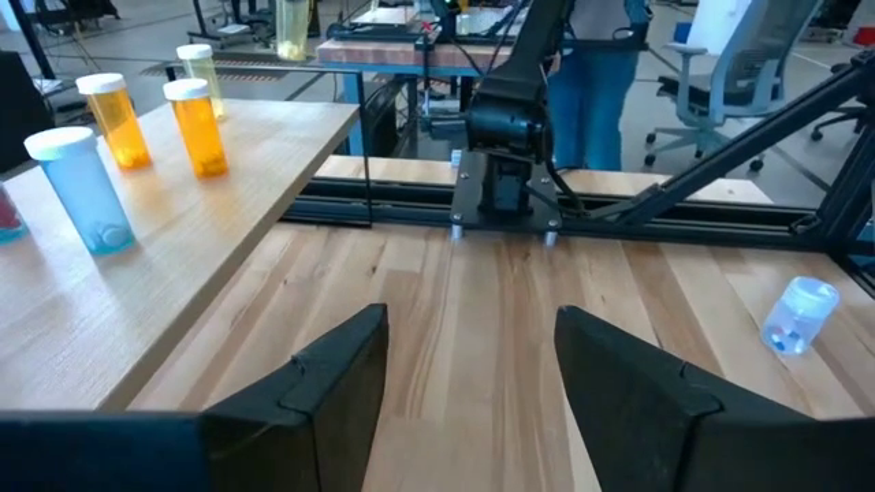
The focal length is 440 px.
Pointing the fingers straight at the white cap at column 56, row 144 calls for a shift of 18.8 centimeters left and 3.2 centimeters up.
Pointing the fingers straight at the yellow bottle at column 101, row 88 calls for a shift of 23.3 centimeters left and 5.7 centimeters up.
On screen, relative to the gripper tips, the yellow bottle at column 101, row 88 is higher.
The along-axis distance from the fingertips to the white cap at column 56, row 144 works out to 10.9 centimeters.
